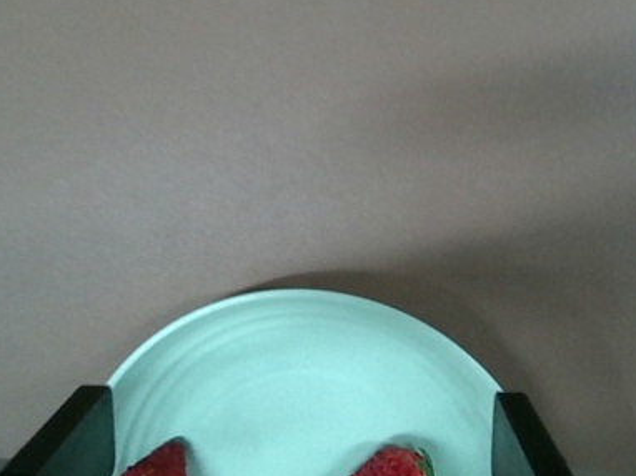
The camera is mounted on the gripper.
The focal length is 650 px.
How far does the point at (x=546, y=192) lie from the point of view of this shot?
0.265 metres

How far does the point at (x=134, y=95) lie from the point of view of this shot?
0.284 metres

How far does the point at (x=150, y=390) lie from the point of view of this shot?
0.282 metres

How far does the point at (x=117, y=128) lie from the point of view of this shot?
0.287 metres

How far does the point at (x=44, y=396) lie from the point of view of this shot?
0.306 metres

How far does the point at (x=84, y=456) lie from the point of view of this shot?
0.140 metres

